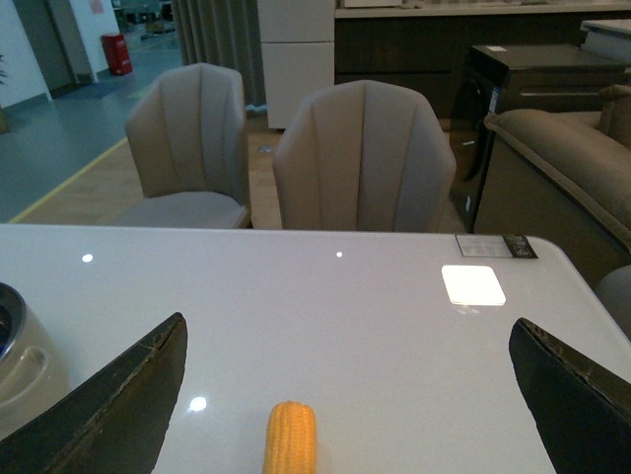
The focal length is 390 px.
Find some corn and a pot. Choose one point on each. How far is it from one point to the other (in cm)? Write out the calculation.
Corn: at (291, 440), depth ~ 35.2 cm
Pot: at (23, 373), depth ~ 37.5 cm
Gap in the image plane ~ 26.5 cm
Depth gap = 37.5 - 35.2 = 2.3 cm
Total distance = sqrt(gap in the image plane**2 + depth gap**2) = sqrt(26.5**2 + 2.3**2) = 26.6 cm
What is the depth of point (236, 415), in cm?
46.0
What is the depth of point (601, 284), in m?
0.679
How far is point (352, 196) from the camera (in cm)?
110.1
